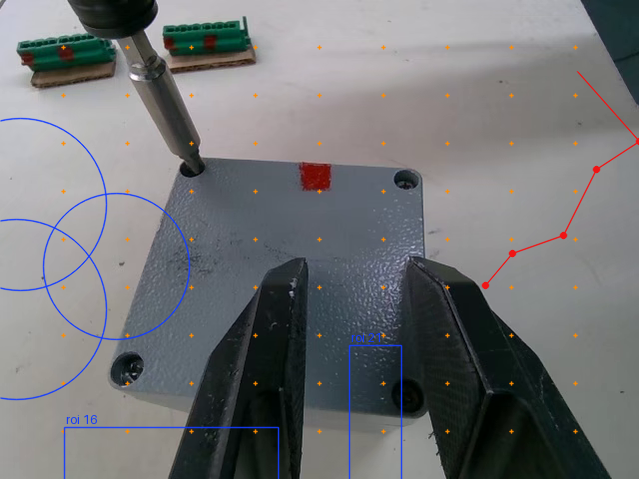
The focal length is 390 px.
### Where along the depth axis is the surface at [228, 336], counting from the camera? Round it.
It's 7cm away.

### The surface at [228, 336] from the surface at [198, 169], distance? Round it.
roughly 6cm

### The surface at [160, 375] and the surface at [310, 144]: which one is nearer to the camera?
The surface at [160, 375], it seems.

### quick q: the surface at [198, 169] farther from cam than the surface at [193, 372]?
yes

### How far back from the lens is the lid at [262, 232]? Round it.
It's roughly 11cm from the lens.

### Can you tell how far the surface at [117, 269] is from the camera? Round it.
I'd estimate 16cm.

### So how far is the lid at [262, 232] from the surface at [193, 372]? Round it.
It comes to 4cm.

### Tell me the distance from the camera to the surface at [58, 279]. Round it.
Close to 16cm.

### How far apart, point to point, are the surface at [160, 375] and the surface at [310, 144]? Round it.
Estimated: 13cm.

